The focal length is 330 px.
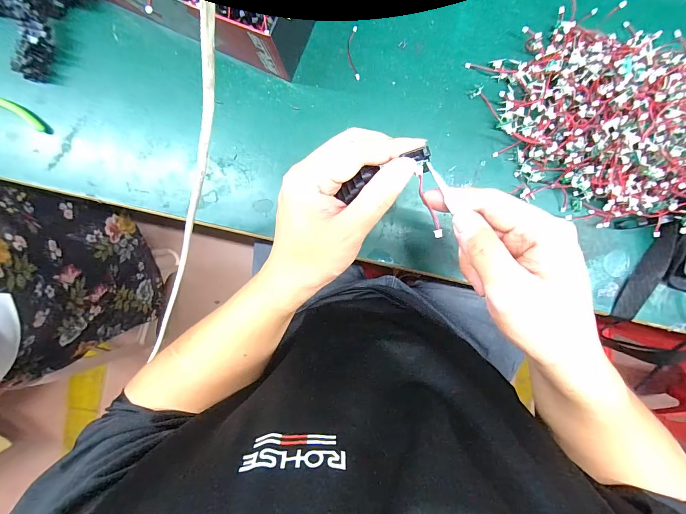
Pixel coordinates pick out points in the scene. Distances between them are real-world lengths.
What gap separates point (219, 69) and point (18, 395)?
1.38 meters

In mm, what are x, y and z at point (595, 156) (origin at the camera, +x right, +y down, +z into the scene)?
(250, -100, 325)

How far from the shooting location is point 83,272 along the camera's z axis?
0.76 meters

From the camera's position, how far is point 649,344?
1.422 ft

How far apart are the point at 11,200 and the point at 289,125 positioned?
0.59 m

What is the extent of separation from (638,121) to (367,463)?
371mm

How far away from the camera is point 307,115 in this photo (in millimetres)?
368

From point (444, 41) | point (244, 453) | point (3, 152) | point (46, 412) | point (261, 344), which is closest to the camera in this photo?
point (244, 453)

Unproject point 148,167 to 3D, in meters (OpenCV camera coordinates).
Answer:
(-0.224, -0.103, 0.385)

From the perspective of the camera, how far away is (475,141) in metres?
0.36

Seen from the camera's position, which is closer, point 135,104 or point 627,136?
point 627,136

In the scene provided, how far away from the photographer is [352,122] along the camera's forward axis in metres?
0.37

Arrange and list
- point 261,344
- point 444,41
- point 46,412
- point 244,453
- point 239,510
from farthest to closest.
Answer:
1. point 46,412
2. point 444,41
3. point 261,344
4. point 244,453
5. point 239,510

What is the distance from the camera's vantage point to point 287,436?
0.691 ft

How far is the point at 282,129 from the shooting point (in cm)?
37.1

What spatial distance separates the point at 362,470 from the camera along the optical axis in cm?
18.8

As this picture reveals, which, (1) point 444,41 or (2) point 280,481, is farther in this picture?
(1) point 444,41

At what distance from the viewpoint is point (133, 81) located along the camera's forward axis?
37.2 centimetres

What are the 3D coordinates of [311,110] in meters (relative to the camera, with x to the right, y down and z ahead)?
(-0.034, -0.162, 0.367)

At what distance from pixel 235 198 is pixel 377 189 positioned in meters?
0.21

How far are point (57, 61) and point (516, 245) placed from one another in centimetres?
49.8

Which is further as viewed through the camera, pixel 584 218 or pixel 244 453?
pixel 584 218

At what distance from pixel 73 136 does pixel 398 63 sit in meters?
0.38
